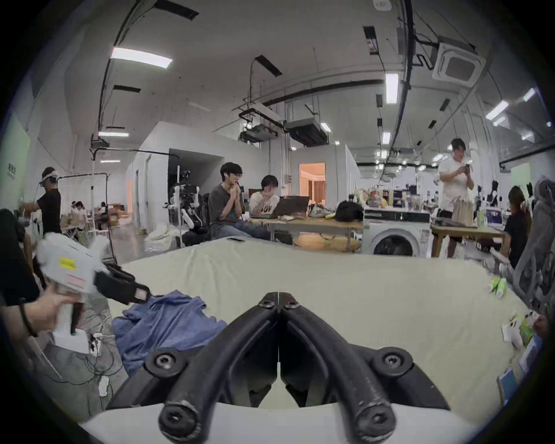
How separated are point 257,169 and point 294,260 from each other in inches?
229.74

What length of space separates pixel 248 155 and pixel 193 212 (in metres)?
3.658

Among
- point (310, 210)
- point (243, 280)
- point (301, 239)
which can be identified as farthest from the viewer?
point (301, 239)

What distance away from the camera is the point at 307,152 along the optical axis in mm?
6204

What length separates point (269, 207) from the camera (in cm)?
200.9

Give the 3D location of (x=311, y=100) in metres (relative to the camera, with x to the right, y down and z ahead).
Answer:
(1.392, -4.982, 5.459)

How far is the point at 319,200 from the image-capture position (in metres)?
6.791

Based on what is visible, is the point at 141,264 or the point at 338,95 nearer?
the point at 141,264

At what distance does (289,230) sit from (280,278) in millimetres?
859

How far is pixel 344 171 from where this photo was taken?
18.727 ft

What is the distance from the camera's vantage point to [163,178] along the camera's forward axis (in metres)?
3.481

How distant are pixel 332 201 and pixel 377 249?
16.899ft

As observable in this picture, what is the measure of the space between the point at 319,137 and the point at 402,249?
5350mm

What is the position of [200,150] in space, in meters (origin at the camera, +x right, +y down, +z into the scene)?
(-2.287, -2.127, 4.229)

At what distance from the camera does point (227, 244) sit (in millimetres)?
1181

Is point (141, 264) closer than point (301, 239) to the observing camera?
Yes

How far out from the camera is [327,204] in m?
6.179

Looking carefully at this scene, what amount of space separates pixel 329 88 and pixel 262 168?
4040 millimetres

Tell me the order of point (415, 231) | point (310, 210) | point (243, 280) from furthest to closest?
point (310, 210) → point (415, 231) → point (243, 280)

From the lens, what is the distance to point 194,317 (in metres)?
0.385

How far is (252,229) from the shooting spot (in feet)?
5.745

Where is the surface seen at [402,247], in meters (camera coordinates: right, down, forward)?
(1.017, 0.201, 1.082)

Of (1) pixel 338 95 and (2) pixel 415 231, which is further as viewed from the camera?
(1) pixel 338 95
